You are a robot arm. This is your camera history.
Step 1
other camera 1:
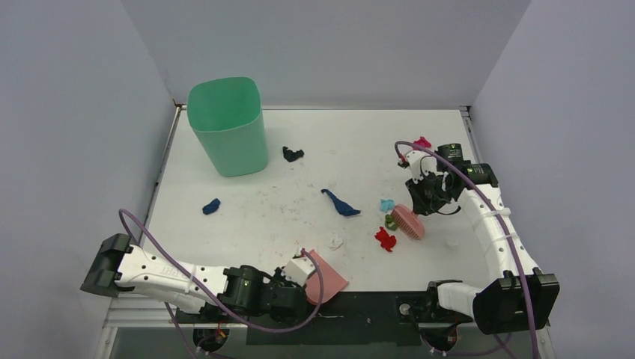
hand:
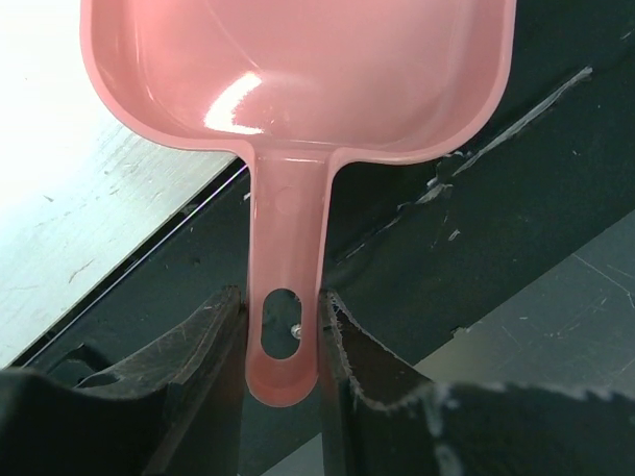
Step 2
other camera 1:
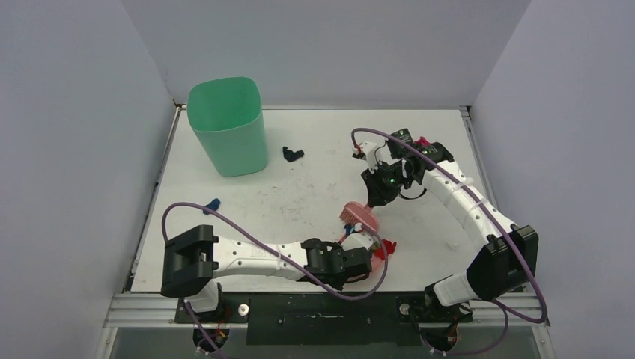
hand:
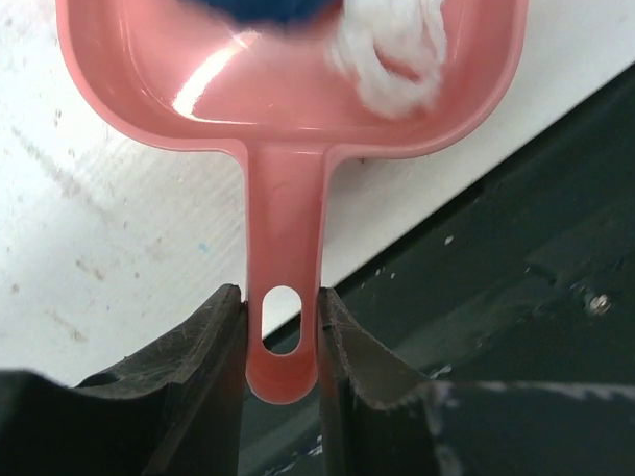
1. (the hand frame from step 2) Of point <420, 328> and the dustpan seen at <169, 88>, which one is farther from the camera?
It would be point <420, 328>.
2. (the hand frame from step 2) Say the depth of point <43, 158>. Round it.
Depth: 0.18 metres.
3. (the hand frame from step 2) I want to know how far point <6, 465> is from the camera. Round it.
I'd estimate 0.03 metres.
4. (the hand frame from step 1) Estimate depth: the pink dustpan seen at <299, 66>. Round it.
The camera is 0.15 metres from the pink dustpan seen at <299, 66>.
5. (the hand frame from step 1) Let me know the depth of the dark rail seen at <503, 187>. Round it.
About 0.21 metres.
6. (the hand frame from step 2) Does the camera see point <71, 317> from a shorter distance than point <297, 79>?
no
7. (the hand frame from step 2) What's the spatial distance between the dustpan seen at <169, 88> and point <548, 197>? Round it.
About 0.16 metres.
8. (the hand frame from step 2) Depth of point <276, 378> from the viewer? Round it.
0.15 metres from the camera.
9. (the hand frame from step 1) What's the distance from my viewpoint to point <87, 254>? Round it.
Maybe 0.21 metres.
